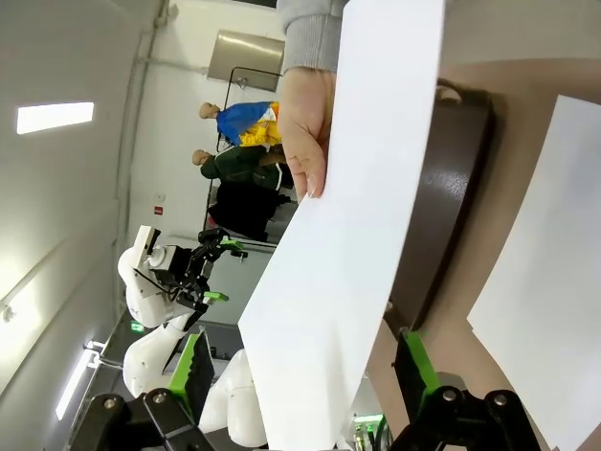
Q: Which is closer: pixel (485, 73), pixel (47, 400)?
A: pixel (485, 73)
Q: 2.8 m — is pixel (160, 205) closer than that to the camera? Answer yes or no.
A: no
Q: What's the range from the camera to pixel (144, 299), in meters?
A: 0.62
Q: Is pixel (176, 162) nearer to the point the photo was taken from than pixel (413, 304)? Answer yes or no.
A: no
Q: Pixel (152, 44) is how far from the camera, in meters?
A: 3.53
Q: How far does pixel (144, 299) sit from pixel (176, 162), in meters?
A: 3.73
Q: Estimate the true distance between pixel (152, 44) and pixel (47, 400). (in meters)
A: 4.02
